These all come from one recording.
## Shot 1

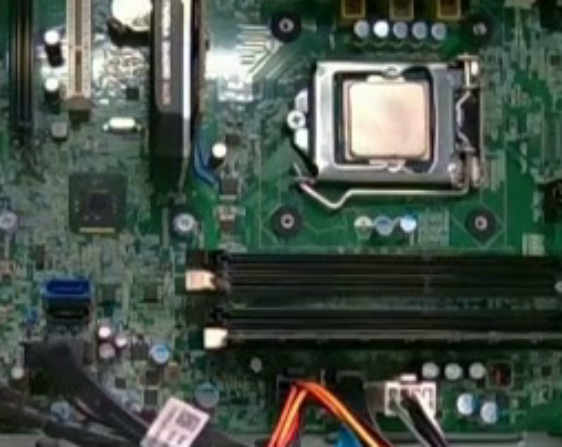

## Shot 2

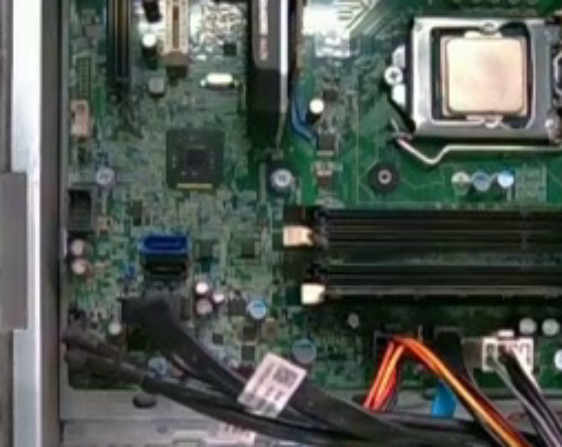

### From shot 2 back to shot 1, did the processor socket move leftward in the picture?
Yes.

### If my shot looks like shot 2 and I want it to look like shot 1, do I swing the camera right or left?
Right.

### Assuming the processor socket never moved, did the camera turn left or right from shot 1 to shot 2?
Left.

